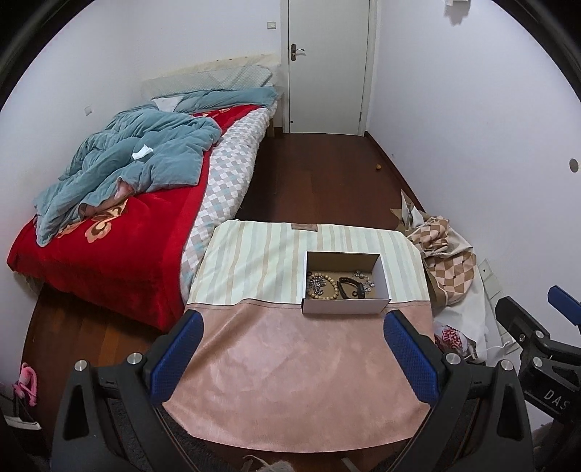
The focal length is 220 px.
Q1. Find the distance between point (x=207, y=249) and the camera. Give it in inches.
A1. Roughly 22.8 inches

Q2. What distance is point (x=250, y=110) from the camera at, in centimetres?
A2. Roughly 140.0 centimetres

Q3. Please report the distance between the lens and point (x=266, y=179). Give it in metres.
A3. Roughly 1.623 metres

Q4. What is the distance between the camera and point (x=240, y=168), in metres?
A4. Roughly 0.865 metres

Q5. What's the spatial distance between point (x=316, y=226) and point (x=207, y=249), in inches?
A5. Roughly 12.4 inches

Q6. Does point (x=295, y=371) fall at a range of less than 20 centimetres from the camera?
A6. Nope

